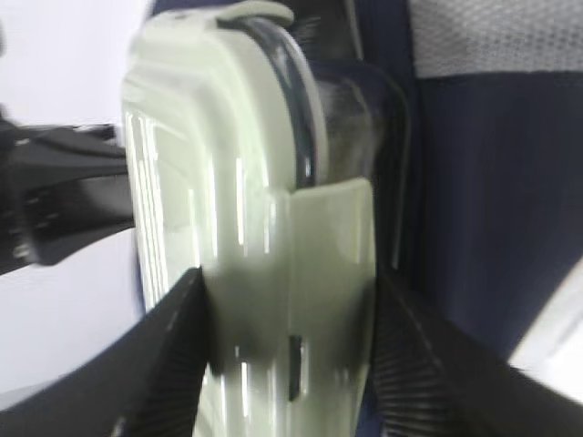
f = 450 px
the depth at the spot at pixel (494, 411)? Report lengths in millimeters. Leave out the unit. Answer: 60
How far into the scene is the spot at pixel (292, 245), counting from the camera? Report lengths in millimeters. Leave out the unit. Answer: 86
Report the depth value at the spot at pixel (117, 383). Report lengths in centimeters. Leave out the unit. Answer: 6.9
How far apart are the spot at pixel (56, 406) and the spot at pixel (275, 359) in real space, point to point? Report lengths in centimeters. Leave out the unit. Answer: 4.5
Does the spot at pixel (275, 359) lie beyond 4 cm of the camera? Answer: Yes
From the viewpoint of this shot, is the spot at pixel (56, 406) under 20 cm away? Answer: Yes
